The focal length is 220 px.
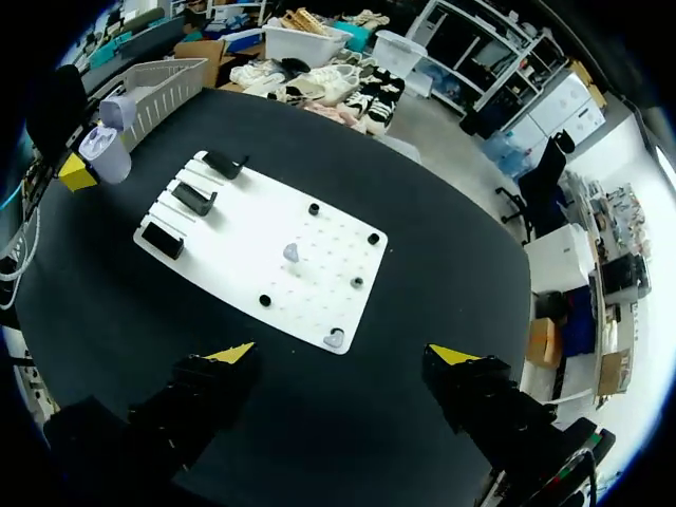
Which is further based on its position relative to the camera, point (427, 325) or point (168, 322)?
point (427, 325)

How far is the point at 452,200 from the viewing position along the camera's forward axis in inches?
14.30

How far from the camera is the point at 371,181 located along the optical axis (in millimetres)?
316

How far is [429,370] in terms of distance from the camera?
0.316 feet

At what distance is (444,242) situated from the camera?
0.322 metres

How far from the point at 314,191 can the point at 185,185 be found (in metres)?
0.167

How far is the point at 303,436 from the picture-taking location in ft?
0.618

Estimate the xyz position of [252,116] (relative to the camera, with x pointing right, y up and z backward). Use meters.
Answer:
(-0.155, 0.257, -0.300)

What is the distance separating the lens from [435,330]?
270mm

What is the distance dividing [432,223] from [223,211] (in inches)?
11.70

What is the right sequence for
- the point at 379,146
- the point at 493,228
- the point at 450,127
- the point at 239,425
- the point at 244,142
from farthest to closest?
1. the point at 450,127
2. the point at 493,228
3. the point at 379,146
4. the point at 244,142
5. the point at 239,425

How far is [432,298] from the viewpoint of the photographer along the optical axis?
28.3 centimetres

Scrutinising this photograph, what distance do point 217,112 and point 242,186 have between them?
0.681 feet

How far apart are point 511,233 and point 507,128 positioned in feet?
5.009

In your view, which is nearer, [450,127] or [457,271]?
[457,271]

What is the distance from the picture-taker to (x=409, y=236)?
0.995ft

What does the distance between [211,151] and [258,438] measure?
0.344 m

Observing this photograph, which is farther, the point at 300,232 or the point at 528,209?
the point at 528,209

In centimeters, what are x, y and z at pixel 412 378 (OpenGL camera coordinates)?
(8.6, -14.1, -24.2)

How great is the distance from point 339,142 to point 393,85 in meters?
0.880

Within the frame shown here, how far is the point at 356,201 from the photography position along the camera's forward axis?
0.296 meters

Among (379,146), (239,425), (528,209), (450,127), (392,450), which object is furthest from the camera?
(450,127)

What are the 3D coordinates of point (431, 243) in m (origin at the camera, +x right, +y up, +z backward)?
(0.132, 0.032, -0.312)
